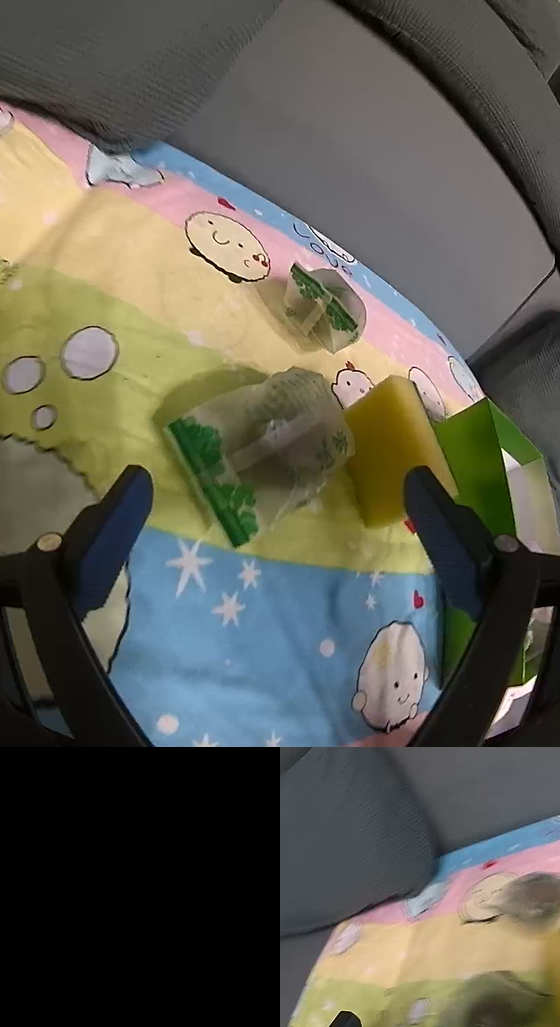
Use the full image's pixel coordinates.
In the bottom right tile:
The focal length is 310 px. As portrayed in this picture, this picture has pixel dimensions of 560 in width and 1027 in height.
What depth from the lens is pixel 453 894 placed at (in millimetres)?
499

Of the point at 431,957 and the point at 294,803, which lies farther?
the point at 294,803

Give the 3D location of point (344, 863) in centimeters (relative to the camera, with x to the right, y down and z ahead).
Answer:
(-13.6, -4.5, 54.1)

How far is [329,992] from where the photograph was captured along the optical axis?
46.2 centimetres

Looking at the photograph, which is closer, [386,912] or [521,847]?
[521,847]

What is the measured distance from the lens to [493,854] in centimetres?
53.1

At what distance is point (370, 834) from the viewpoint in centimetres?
50.9

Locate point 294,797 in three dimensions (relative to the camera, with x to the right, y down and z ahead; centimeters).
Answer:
(-24.5, -17.7, 54.1)

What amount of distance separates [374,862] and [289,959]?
0.358 metres

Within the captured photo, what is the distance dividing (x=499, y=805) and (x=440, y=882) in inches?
7.21

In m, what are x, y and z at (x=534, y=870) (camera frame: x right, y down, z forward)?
(0.162, -0.026, 0.416)

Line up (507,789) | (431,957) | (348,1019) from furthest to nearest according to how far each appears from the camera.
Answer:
1. (507,789)
2. (431,957)
3. (348,1019)

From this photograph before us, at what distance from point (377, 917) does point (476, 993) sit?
33.9 centimetres

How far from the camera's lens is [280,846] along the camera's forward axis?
608 millimetres

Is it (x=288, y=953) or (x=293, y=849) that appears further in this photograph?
(x=288, y=953)

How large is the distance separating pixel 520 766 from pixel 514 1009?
422 mm

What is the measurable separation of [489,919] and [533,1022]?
170mm

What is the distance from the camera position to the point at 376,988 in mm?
442

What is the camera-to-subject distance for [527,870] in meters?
0.426

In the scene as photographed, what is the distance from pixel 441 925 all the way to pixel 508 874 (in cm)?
12.7

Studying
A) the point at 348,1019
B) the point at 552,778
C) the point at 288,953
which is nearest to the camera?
the point at 348,1019

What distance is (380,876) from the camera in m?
0.535

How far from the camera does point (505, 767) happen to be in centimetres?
50.6
